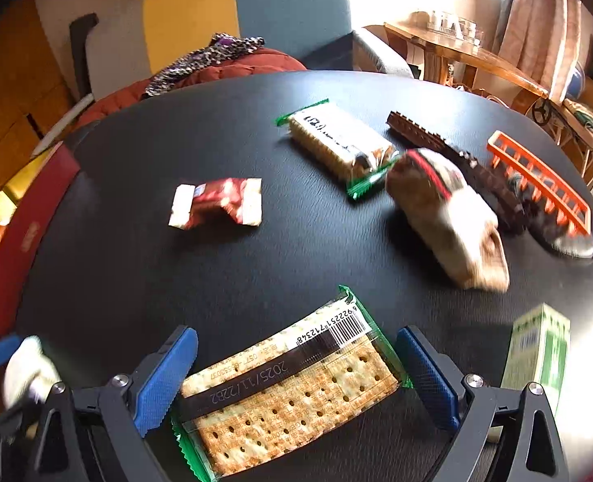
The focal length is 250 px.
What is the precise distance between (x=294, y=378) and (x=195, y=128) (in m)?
0.264

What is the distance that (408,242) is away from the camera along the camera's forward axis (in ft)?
0.480

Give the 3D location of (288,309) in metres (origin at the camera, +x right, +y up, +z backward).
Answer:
(-0.004, -0.036, -0.128)

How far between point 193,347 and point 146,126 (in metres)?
0.313

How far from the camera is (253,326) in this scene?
0.124m

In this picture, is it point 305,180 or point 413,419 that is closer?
point 413,419

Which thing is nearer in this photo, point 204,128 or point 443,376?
point 443,376

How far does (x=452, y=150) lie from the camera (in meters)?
0.166

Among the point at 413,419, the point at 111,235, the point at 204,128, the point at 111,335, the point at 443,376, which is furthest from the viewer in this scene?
the point at 204,128

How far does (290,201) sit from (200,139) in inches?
5.38

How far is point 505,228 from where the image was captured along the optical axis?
0.150 meters

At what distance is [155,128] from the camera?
0.265m

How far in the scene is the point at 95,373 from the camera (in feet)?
0.346

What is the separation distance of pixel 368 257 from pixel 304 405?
0.291ft

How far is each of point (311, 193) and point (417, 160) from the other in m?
0.076

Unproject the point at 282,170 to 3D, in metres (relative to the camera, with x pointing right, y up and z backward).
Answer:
(-0.011, 0.054, -0.190)

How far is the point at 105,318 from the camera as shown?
128 millimetres

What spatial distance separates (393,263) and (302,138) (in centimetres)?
12.8

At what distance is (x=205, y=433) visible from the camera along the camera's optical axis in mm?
82

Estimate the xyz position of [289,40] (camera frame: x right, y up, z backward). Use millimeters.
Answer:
(-22, 674, -641)

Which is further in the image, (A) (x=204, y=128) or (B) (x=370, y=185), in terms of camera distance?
(A) (x=204, y=128)

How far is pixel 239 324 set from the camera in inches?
4.91

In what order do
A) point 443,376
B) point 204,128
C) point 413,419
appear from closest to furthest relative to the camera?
1. point 443,376
2. point 413,419
3. point 204,128
